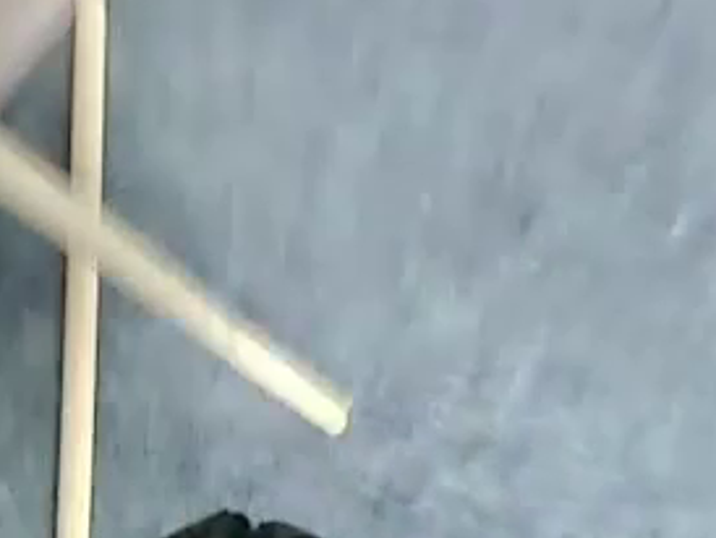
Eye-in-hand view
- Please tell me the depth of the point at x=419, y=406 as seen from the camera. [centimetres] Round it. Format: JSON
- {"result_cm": 22}
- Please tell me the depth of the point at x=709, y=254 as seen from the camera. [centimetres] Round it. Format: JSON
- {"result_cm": 24}
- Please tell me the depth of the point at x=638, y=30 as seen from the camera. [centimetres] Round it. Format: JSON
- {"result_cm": 25}
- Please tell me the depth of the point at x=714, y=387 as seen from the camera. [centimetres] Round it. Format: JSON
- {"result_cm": 24}
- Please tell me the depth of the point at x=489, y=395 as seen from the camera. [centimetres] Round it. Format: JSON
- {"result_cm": 23}
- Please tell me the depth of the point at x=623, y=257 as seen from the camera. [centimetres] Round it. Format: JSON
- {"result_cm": 24}
